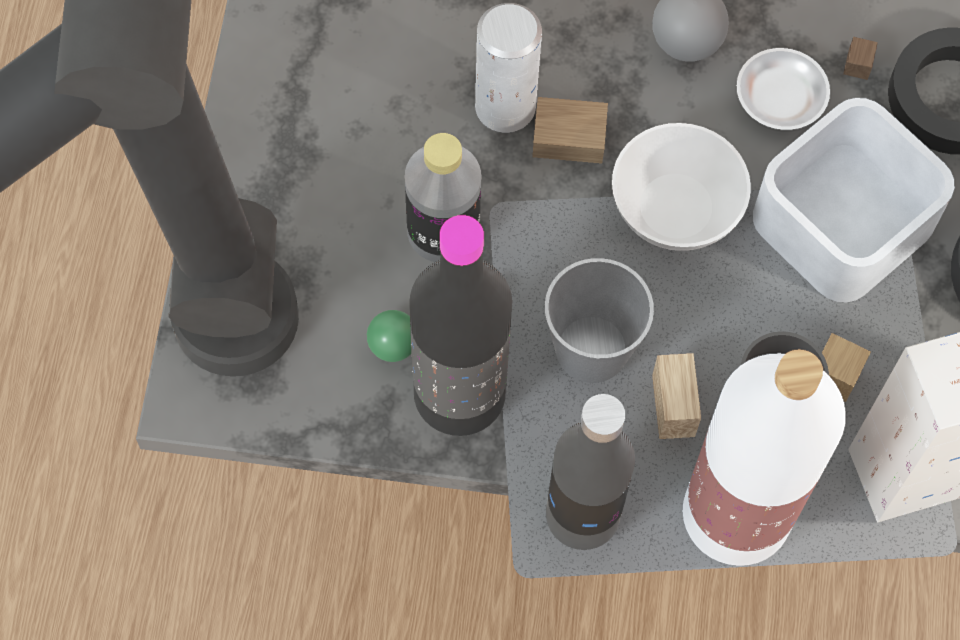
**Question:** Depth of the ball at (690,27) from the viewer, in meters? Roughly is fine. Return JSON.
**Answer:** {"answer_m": 1.7}

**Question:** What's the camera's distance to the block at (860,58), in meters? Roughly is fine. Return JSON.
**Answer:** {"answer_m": 1.7}

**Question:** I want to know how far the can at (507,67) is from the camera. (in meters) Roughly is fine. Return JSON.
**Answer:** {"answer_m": 1.6}

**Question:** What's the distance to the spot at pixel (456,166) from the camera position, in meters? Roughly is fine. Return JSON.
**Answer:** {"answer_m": 1.6}

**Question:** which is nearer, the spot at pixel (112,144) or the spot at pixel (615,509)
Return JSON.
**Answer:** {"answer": "spot at pixel (615,509)"}

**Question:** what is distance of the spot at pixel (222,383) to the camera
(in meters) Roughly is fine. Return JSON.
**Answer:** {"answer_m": 1.6}

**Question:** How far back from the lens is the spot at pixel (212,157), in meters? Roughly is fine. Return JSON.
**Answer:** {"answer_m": 1.4}

